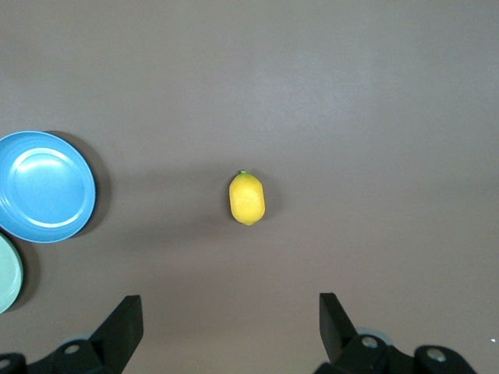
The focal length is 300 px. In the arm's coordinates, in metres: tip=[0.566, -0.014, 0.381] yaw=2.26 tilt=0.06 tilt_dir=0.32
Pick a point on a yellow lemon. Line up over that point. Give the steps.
Yellow lemon: at (247, 199)
Where the gripper would land: (246, 190)
Offset right in the image ≈ 0.000 m
Offset up in the image ≈ -0.012 m
Image right, in the arm's axes = (cos(yaw), sin(yaw)) = (cos(2.26), sin(2.26)) = (-0.636, 0.772)
Image up, in the arm's axes = (-sin(yaw), cos(yaw)) = (-0.772, -0.636)
Move = offset right × image right + offset up × image up = 0.000 × (-0.636, 0.772) + (-0.012) × (-0.772, -0.636) = (0.009, 0.008) m
Goal = tip + move = (0.566, -0.014) + (0.009, 0.008) = (0.575, -0.006) m
Distance to move = √(0.009² + 0.008²) = 0.012 m
Already lined up (within 0.02 m)? 0.012 < 0.02, so yes
